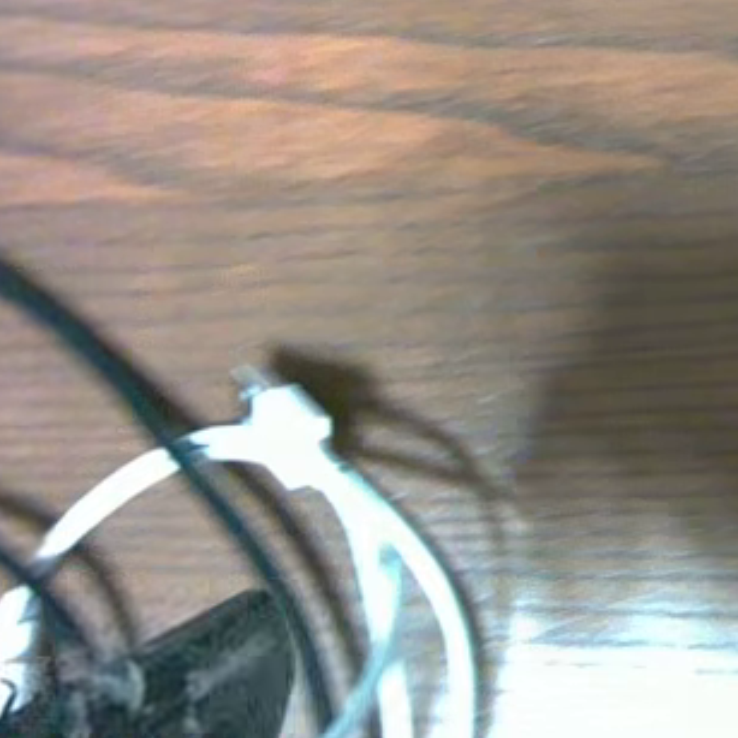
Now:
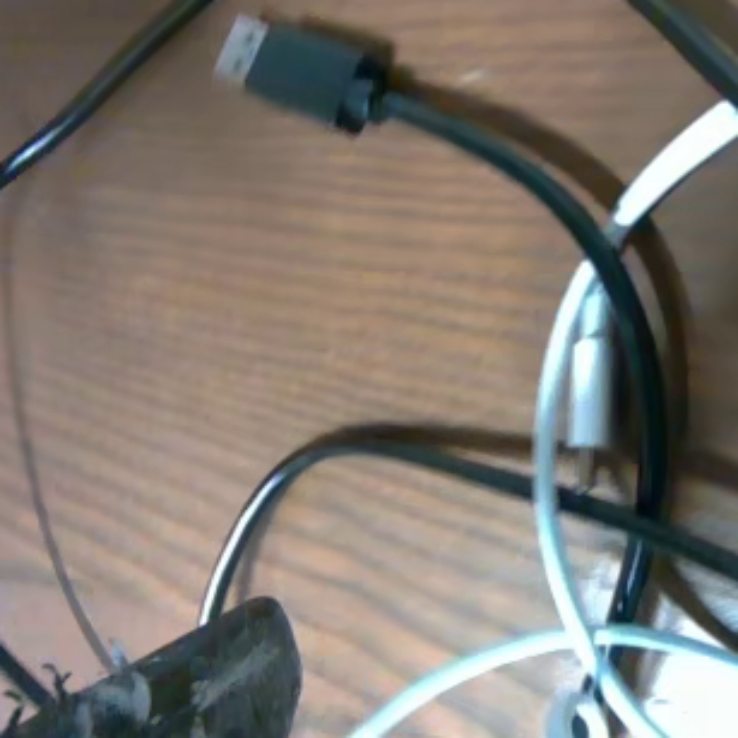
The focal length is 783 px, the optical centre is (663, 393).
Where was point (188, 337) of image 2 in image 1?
out of view
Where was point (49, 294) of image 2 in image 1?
out of view
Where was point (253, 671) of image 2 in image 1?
on the gripper
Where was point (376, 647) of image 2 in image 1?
out of view
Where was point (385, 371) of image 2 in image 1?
out of view
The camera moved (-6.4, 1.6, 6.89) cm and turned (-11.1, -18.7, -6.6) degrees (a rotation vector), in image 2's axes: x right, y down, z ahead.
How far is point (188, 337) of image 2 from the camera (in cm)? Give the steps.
Same point in image 1: out of view, so can't triangulate
Depth ≈ 18.1 cm
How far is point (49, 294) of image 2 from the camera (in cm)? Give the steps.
Same point in image 1: out of view, so can't triangulate
Depth ≈ 20.7 cm
